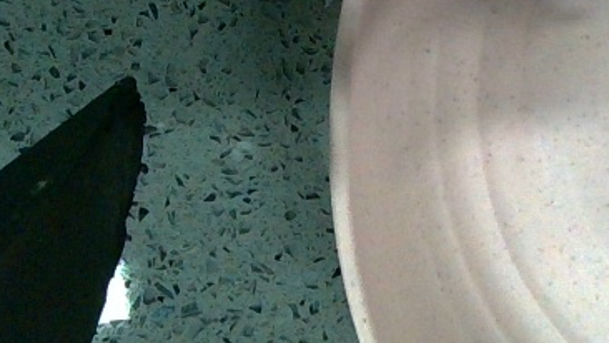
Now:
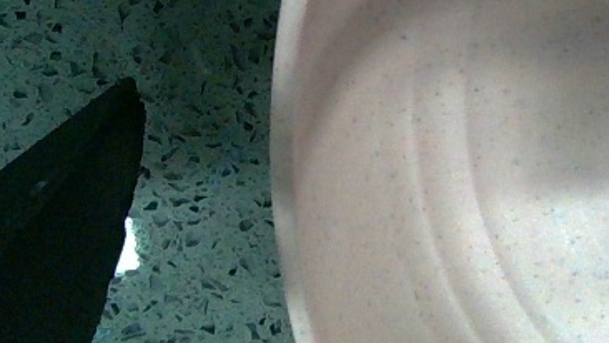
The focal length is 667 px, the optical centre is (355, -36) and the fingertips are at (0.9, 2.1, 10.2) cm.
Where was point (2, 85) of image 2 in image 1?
[89, 91]
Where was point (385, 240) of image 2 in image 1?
[412, 224]
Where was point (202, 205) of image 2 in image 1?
[253, 197]
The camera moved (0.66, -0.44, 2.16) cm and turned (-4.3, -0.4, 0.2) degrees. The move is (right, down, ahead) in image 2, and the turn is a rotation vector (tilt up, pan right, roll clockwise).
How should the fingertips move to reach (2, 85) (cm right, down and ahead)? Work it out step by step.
Same point in image 1: (89, 91)
Lens distortion: small
Without the rotation = (89, 91) rotated by (4.3, 0.4, -0.2) degrees = (98, 40)
Parallax in x = 98 - 2 = 96 px
Pixels from centre = 98 - 355 = -257 px
Depth = (focal length * move right - pixels from centre * move ahead) / parallax = (667 * 0.66 - (-257) * 2.16) / 96 = (440.22 - (-555.12)) / 96 = 995.34 / 96 = 10.4 cm
Right of the camera = (x - centre x) * depth / focal length = (2 - 355) * 10.4 / 667 = -5.5 cm
Down from the camera = (y - centre y) * depth / focal length = (85 - (-36)) * 10.4 / 667 = 1.9 cm
Offset = (right, down, depth) - fingertips = (-5.5, 1.9, 10.4) - (0.9, 2.1, 10.2) = (-6.4, -0.2, 0.2) cm
Between the fingers? no
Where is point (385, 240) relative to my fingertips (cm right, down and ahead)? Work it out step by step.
Same point in image 1: (412, 224)
Lens distortion: small
Without the rotation = (412, 224) rotated by (4.3, 0.4, -0.2) degrees = (416, 168)
Parallax in y = 168 - 240 = -72 px
Pixels from centre = 168 - (-36) = 204 px
Depth = (focal length * move down - pixels from centre * move ahead) / parallax = (667 * (-0.44) - 204 * 2.16) / (-72) = (-293.48 - 440.64) / (-72) = -734.12 / (-72) = 10.2 cm
Right of the camera = (x - centre x) * depth / focal length = (385 - 355) * 10.2 / 667 = 0.5 cm
Down from the camera = (y - centre y) * depth / focal length = (240 - (-36)) * 10.2 / 667 = 4.2 cm
Offset = (right, down, depth) - fingertips = (0.5, 4.2, 10.2) - (0.9, 2.1, 10.2) = (-0.4, 2.1, 0.0) cm
Between the fingers? no
